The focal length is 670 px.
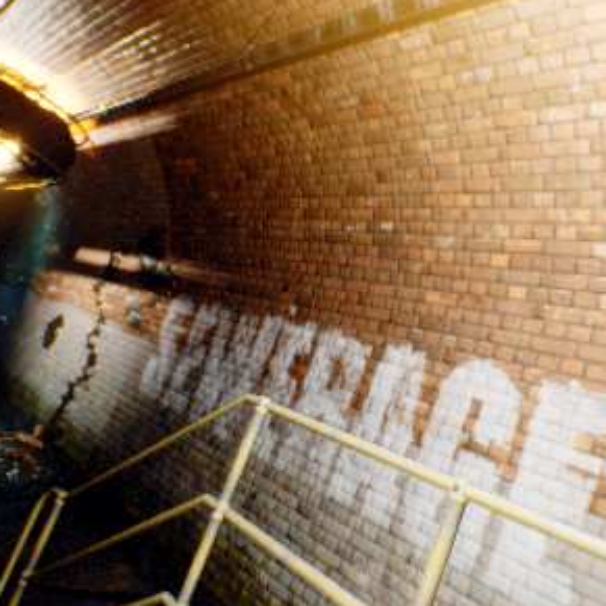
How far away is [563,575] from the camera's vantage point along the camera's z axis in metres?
3.15

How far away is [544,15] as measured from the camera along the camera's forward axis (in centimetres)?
325

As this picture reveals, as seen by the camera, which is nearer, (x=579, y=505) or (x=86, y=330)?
(x=579, y=505)

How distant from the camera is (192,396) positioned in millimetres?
6676

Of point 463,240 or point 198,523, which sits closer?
point 463,240

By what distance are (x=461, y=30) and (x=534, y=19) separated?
50 centimetres

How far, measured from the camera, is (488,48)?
143 inches

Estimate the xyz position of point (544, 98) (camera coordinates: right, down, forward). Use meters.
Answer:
(1.33, -1.12, 3.49)

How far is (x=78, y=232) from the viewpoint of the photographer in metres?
11.2

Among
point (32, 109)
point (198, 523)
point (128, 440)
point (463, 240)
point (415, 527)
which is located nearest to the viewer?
point (415, 527)

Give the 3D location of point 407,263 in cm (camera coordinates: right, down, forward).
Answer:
(77, -28, 469)

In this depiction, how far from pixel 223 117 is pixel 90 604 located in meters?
4.25

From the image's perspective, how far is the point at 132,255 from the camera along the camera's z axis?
9.12 meters

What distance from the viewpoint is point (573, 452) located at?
3324mm

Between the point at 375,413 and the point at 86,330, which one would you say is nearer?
the point at 375,413

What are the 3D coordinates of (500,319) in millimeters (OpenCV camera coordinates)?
(1220, 102, 3936)

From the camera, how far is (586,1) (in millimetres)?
3040

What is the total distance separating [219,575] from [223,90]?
408cm

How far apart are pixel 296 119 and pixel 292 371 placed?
2.06m

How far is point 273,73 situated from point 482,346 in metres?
2.81

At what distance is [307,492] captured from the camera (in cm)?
486

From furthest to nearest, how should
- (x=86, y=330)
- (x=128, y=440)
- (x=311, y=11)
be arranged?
(x=86, y=330)
(x=128, y=440)
(x=311, y=11)

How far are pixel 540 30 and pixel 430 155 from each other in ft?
3.91
